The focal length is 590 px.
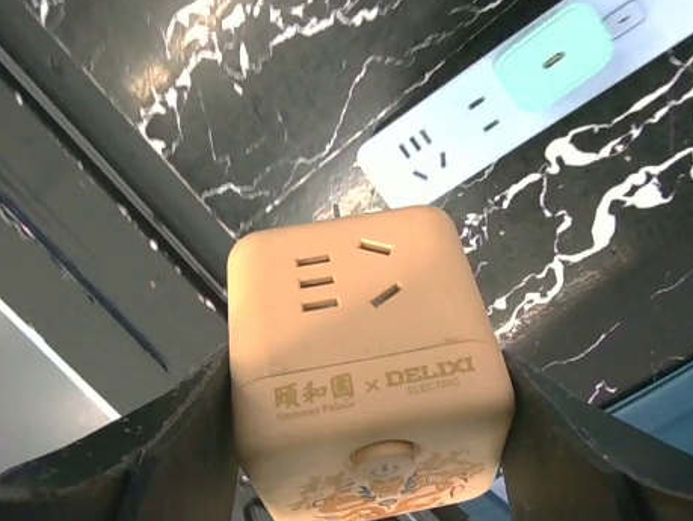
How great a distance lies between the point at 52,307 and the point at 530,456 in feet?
1.27

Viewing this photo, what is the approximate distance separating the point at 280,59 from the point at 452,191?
11.6 centimetres

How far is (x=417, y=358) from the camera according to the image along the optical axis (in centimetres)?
11.5

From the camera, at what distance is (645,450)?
75mm

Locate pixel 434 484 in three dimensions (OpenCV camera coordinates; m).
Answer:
(0.020, 0.050, 0.129)

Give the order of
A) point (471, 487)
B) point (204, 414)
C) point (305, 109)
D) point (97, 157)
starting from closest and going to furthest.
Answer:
point (204, 414) < point (471, 487) < point (305, 109) < point (97, 157)

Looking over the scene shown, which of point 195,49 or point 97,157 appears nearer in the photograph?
point 195,49

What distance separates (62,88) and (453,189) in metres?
0.23

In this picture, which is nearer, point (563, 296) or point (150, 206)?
point (563, 296)

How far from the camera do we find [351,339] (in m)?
0.12

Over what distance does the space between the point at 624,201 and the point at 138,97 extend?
0.27 metres

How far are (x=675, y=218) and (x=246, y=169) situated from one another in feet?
0.78

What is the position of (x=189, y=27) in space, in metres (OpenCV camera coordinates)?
(-0.084, -0.124, 0.323)

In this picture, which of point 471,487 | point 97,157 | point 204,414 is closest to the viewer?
point 204,414

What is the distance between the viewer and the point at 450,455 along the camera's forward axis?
0.391 ft

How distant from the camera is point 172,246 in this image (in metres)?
0.38

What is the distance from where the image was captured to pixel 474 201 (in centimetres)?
32.3

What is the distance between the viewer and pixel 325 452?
0.367 ft

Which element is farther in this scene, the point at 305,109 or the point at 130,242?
the point at 130,242

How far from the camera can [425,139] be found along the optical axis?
0.950 ft

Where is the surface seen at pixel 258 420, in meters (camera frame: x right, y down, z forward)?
(-0.016, 0.030, 0.111)

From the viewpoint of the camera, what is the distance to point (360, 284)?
0.13m

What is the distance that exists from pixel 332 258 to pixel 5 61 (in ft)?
1.04
